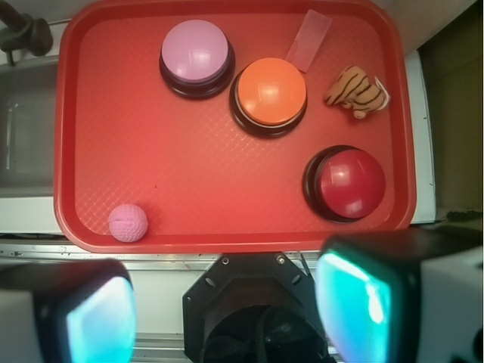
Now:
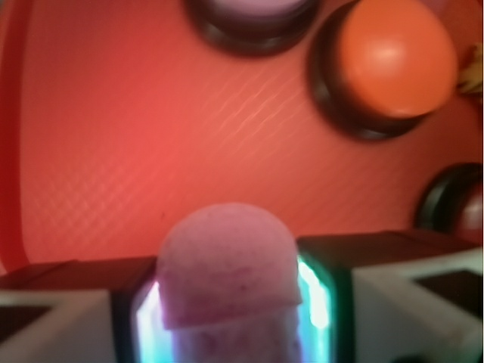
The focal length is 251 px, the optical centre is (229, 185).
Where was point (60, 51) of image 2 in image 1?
[94, 103]
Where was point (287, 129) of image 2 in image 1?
[222, 137]
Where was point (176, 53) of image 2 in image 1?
[158, 100]
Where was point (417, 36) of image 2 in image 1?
[279, 80]
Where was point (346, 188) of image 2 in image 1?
[258, 167]
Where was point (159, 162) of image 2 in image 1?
[152, 160]
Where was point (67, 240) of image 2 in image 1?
[102, 207]
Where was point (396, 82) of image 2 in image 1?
[268, 106]
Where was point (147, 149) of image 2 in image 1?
[145, 153]
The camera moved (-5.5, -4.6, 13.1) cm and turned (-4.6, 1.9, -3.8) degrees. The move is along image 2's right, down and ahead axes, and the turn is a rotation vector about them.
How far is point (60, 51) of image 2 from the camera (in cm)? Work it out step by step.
In image 1: (94, 103)
Lens distortion: too large to triangulate
Depth ≈ 16.4 cm
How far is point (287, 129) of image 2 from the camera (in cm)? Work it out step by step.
In image 1: (222, 137)
Lens distortion: small
Corrected for the turn = (222, 137) rotated by (4.6, -1.9, 3.8) degrees = (217, 115)
Parallax in x = 217 − 287 = -70 px
Pixels from centre = 217 − 229 = -12 px
Depth = (focal length × move right − pixels from centre × move ahead) ÷ parallax = (251 × (-5.5) − (-12) × 13.1) ÷ (-70) = (-1380.5 − (-157.2)) ÷ (-70) = -1223.3 ÷ (-70) = 17.5 cm
